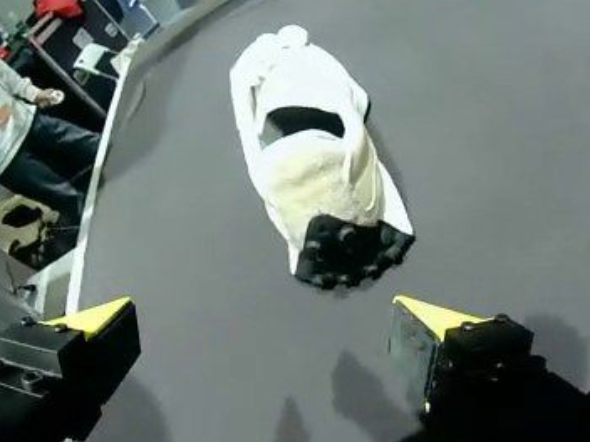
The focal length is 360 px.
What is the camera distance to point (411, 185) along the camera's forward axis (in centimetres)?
27.0

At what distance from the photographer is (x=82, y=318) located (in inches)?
3.52

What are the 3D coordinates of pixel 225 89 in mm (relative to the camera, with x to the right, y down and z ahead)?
(-100, -190, 482)

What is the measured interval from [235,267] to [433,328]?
0.235 metres

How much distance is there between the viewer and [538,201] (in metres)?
0.211

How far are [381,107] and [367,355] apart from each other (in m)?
0.227

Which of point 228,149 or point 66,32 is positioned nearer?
point 228,149

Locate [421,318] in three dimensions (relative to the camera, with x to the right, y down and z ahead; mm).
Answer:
(37, 29, 97)

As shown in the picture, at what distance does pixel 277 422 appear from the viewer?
0.218m

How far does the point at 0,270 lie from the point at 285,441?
3.592ft

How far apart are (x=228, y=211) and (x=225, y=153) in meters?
0.090

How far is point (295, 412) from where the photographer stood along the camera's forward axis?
0.217 m

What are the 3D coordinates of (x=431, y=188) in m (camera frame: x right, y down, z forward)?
(0.106, -0.023, 0.261)

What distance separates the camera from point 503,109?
0.260 m

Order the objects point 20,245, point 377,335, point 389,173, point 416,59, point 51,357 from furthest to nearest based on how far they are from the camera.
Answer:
point 20,245, point 416,59, point 389,173, point 377,335, point 51,357

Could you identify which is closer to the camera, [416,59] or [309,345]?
[309,345]

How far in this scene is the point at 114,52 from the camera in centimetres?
193.1

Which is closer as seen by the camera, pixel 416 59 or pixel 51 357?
pixel 51 357

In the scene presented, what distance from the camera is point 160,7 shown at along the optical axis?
13.736ft

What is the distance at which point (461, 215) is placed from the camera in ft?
0.781

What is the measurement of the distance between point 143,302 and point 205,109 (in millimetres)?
285

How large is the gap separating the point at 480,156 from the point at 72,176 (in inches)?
65.31

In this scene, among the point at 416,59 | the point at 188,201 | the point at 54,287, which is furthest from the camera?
the point at 54,287
